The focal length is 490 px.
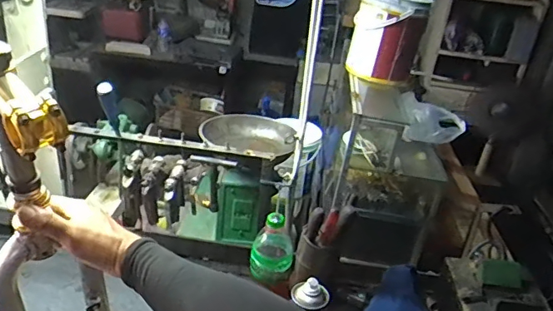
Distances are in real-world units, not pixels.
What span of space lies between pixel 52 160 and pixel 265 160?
0.68 m

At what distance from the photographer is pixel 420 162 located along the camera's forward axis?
1188 mm

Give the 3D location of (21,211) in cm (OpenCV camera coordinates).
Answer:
(-27.7, 6.1, 53.1)

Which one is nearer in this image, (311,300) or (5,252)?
(5,252)

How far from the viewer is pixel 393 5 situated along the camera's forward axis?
3.699 feet

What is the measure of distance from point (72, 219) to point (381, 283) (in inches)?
29.04

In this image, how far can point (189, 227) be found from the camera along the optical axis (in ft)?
4.33

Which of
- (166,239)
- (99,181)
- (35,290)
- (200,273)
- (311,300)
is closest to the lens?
(200,273)

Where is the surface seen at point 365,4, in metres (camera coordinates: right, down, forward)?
(0.213, -0.363, 1.176)

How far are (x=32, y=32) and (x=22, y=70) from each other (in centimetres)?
11.4

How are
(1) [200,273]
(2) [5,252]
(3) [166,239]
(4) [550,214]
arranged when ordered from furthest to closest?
1. (4) [550,214]
2. (3) [166,239]
3. (2) [5,252]
4. (1) [200,273]

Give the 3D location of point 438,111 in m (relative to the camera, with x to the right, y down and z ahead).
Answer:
(0.395, -0.107, 1.192)

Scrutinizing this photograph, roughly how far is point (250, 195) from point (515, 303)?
2.041 ft

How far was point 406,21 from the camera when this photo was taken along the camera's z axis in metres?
1.13

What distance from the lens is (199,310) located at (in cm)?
51.1

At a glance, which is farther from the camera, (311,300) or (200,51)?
(200,51)

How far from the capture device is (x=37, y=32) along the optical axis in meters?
1.40

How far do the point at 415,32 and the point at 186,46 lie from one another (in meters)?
1.96

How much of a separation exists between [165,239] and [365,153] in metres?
0.50

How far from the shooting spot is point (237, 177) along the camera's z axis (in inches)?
46.72

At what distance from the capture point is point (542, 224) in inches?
84.88

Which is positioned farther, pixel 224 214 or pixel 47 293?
pixel 224 214

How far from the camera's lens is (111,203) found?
58.50 inches
